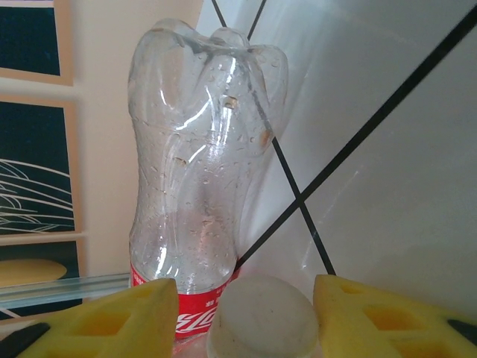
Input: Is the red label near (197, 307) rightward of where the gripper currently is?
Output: No
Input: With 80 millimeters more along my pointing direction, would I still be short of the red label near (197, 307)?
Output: No
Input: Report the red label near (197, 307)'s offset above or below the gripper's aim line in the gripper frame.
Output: Looks like 56 millimeters down.
